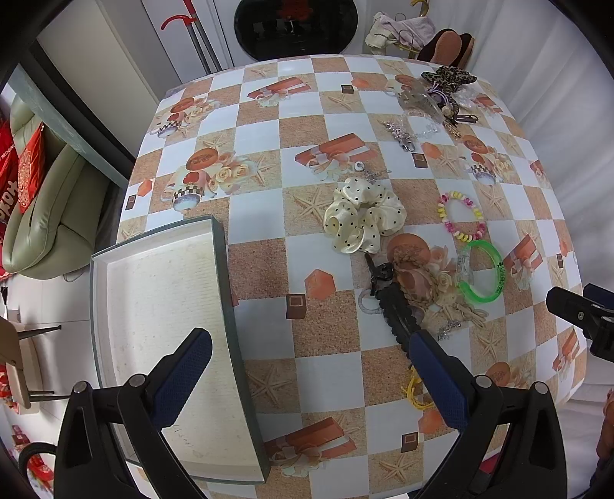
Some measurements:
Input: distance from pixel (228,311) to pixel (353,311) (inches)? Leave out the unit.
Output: 5.0
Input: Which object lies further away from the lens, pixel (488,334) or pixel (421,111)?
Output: pixel (421,111)
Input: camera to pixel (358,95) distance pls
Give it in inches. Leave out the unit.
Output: 12.3
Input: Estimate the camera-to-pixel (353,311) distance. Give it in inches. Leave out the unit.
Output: 9.3
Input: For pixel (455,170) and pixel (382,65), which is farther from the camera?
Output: pixel (382,65)
